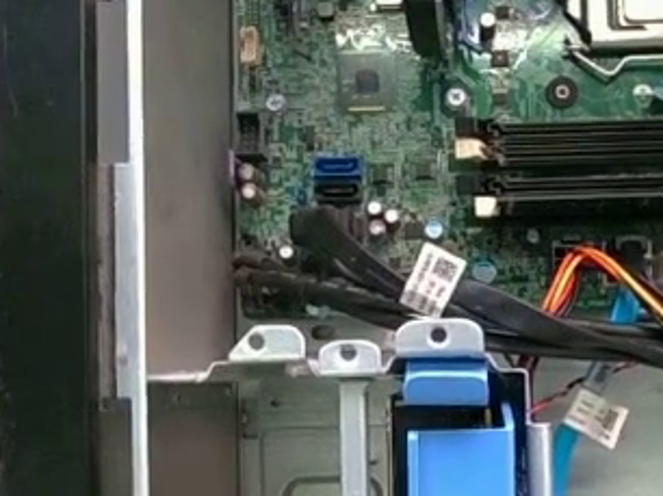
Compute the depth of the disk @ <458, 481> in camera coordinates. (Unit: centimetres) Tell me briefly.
About 16.2 centimeters from the camera.
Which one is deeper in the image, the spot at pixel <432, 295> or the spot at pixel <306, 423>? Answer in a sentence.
The spot at pixel <306, 423> is more distant.
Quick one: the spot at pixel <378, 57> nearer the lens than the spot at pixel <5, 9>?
no
